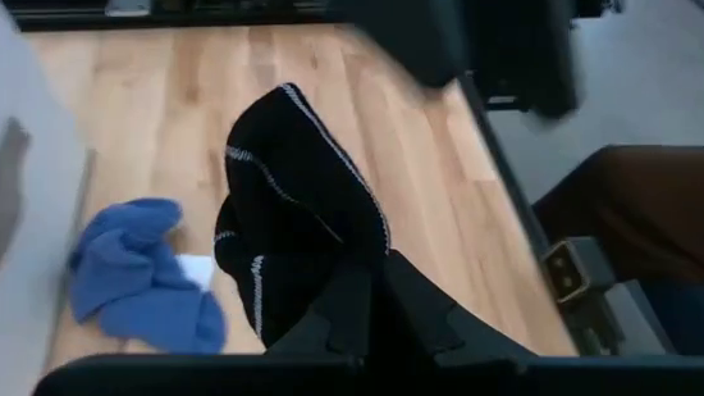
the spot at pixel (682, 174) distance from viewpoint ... 26.8 in.
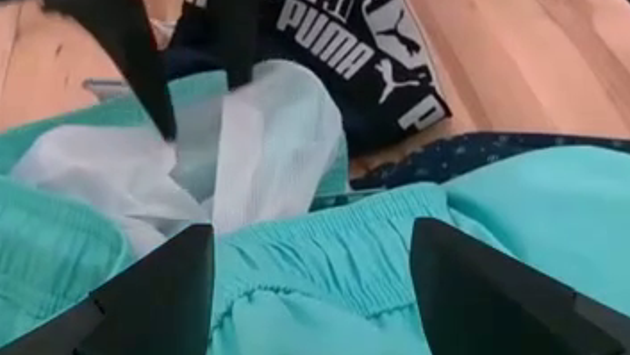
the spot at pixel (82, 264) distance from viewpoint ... 8.1 in.
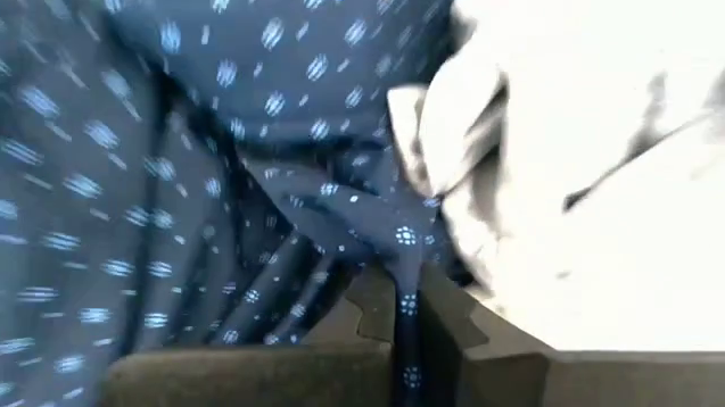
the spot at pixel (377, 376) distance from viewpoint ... 1.4 in.
